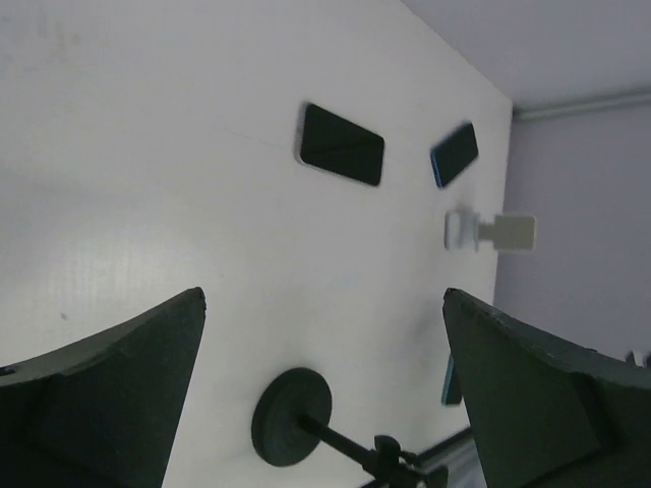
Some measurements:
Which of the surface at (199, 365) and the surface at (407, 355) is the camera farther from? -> surface at (407, 355)
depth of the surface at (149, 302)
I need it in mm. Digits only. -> 339
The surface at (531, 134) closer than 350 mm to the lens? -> No.
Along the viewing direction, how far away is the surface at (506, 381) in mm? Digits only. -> 96
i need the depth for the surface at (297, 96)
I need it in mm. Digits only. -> 434
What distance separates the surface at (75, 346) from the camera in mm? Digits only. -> 91
